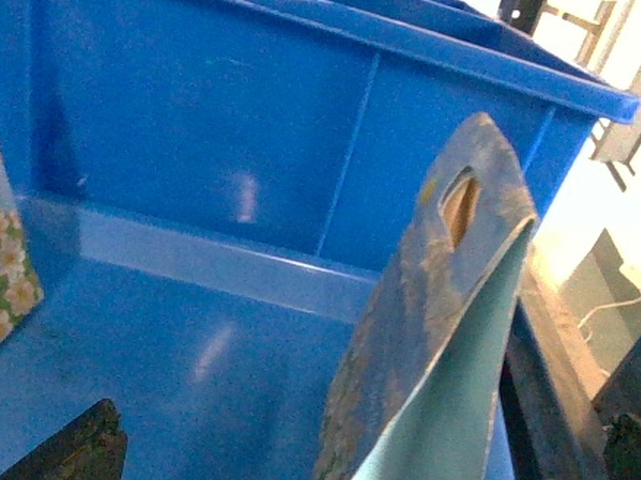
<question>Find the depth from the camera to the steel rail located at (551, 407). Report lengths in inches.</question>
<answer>12.0</answer>
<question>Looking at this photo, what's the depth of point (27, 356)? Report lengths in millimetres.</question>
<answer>285</answer>
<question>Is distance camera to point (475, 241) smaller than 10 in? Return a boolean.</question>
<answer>true</answer>
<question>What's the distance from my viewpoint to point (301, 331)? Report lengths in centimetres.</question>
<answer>35.2</answer>
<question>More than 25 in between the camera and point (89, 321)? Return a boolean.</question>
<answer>false</answer>
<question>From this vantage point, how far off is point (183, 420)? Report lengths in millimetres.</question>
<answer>273</answer>
